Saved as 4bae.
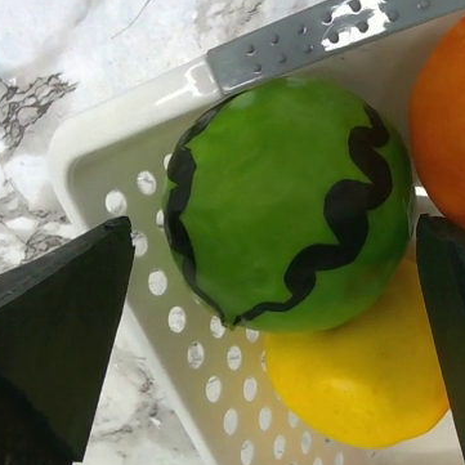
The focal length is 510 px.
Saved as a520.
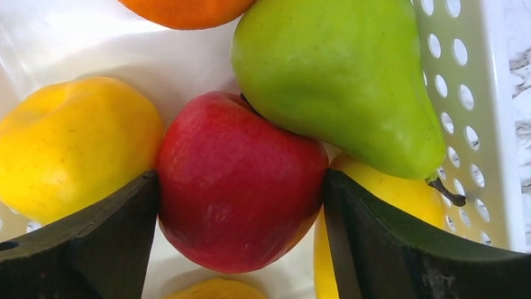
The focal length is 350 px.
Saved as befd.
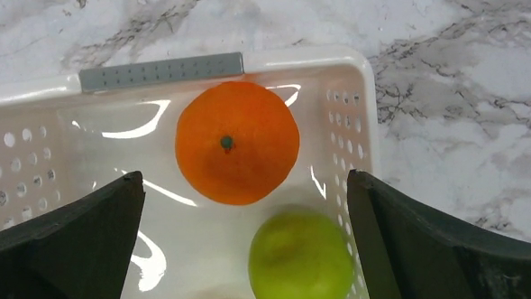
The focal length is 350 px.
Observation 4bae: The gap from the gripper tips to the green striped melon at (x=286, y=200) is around two centimetres.
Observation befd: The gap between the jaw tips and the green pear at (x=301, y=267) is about nine centimetres.
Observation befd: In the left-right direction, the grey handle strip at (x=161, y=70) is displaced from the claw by four centimetres left.
